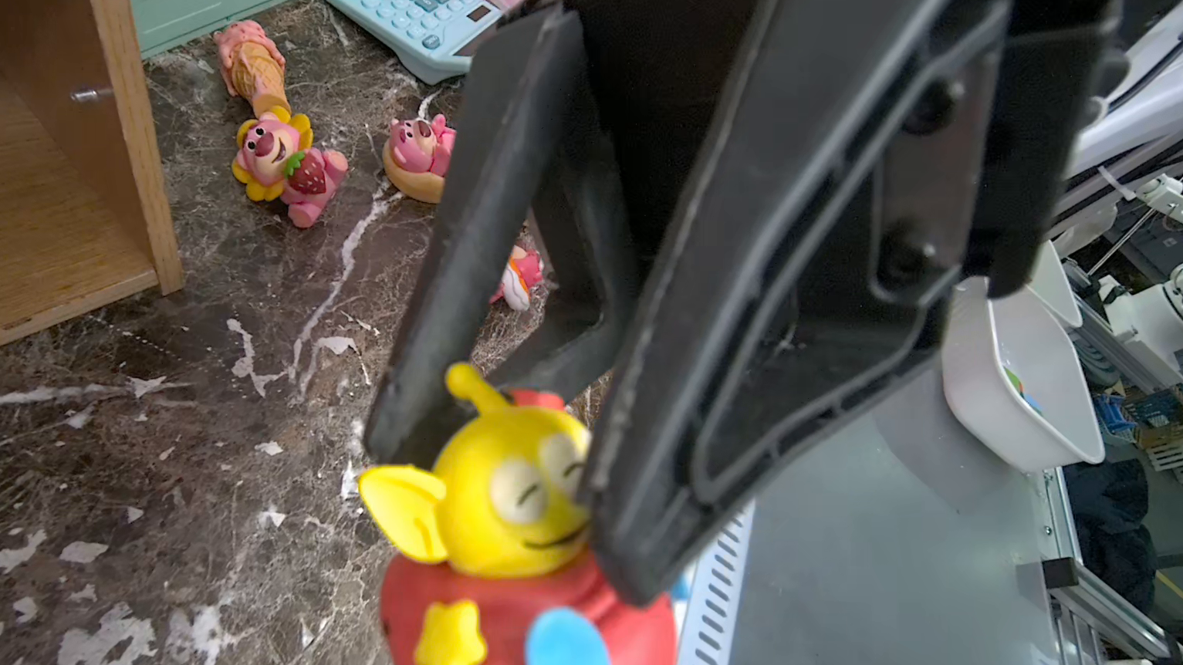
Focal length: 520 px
Which is it for the ice-cream-cone toy at pixel (250,57) to reach the yellow-headed toy at pixel (486,514): farther from the camera, or closer to it? Format: JSON
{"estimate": "closer"}
The ice-cream-cone toy at pixel (250,57): which way does the yellow-headed toy at pixel (486,514) have to move to get there, right or left? Format: JSON
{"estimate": "left"}
Quick check: is the ice-cream-cone toy at pixel (250,57) more than 0.09 meters wide? Format: JSON
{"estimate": false}
What vertical direction in the picture is the ice-cream-cone toy at pixel (250,57) from the yellow-headed toy at pixel (486,514), up or down? Format: JSON
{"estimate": "up"}
